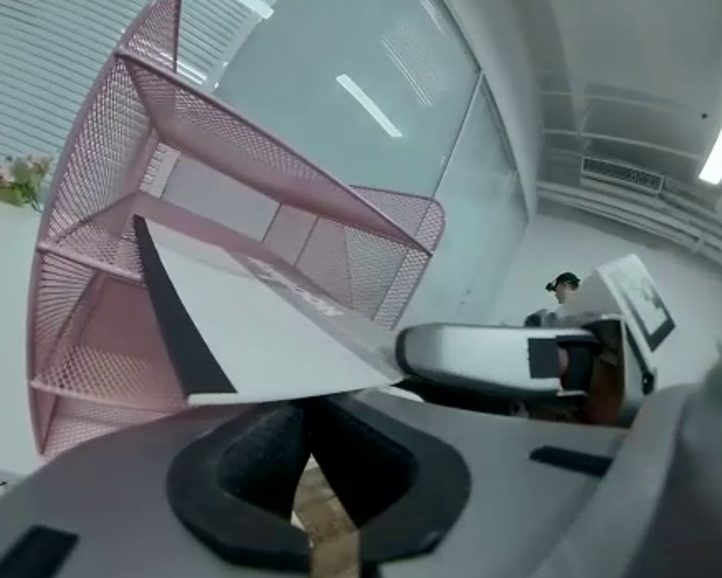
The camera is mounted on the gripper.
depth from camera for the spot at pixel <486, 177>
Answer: 159.9cm
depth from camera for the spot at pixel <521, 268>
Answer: 269.6cm
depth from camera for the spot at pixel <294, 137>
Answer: 65.3cm
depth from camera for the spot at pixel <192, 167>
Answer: 48.9cm
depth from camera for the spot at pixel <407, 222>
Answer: 22.9cm
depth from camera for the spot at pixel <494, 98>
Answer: 130.5cm
